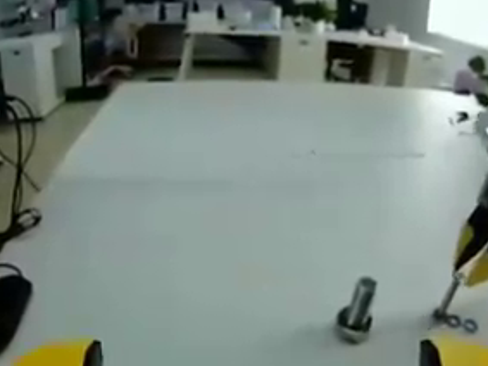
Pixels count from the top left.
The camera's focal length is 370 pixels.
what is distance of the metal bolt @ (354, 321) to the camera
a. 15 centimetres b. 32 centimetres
b.
